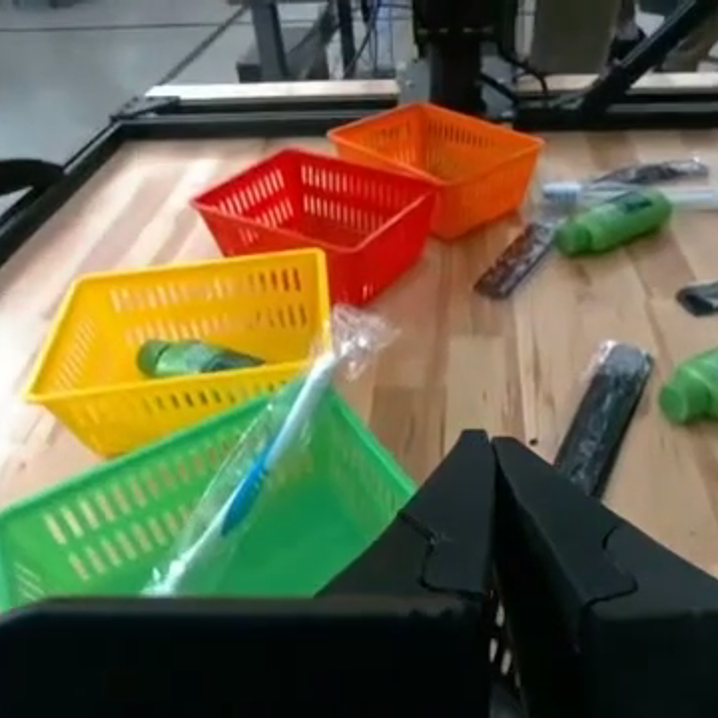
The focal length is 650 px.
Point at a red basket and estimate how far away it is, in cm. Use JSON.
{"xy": [312, 200], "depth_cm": 57.8}
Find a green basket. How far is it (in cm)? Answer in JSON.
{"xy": [80, 539], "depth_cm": 29.1}
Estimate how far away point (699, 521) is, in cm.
33.1
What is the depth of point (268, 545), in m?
0.321
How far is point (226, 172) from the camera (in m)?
0.681
